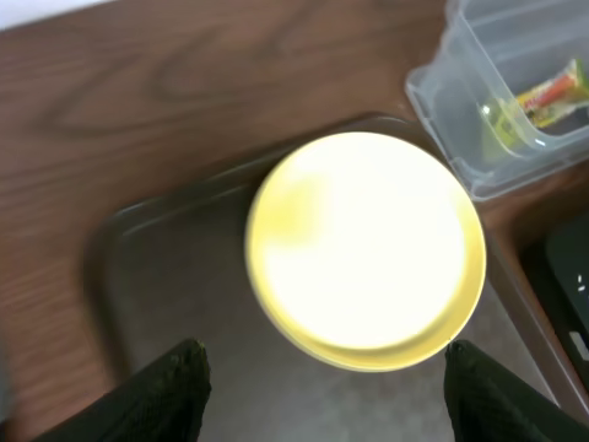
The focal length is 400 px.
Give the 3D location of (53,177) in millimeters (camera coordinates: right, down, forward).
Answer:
(-188, -34, 323)

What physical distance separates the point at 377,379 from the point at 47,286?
249 mm

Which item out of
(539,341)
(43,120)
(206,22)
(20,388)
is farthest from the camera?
(206,22)

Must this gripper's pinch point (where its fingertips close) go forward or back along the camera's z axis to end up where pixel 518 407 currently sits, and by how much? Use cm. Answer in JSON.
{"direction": "back", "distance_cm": 3.4}

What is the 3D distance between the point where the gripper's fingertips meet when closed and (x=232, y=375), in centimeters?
21.2

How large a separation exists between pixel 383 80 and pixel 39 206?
0.310 m

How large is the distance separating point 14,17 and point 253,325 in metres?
0.333

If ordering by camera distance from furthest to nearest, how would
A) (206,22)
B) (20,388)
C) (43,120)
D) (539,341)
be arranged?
1. (206,22)
2. (43,120)
3. (539,341)
4. (20,388)

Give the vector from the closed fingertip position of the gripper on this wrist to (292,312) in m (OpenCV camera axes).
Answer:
(-0.007, 0.035, 0.206)

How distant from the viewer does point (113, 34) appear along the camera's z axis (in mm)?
366

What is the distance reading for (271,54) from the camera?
373 mm

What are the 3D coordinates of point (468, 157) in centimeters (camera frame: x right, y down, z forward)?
(15.4, -5.6, 34.2)

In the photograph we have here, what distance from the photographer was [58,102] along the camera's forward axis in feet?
1.124

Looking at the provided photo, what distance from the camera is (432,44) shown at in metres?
0.392

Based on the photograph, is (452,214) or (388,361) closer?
(388,361)

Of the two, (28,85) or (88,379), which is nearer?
(88,379)

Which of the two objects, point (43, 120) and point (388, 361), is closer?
point (388, 361)

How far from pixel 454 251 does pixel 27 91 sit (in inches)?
14.92

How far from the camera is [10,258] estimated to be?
30.2 cm

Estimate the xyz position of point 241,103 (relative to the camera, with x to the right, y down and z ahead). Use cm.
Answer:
(-4.6, -10.3, 35.5)

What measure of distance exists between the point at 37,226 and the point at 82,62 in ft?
0.489

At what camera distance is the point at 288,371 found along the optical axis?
29.0 centimetres

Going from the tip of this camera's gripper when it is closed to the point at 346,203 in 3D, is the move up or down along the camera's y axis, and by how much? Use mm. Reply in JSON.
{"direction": "up", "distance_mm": 48}

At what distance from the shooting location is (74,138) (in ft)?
1.097

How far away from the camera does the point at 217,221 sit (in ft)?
1.047

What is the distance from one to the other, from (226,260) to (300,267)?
57 millimetres

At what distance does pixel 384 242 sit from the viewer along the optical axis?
32.2cm
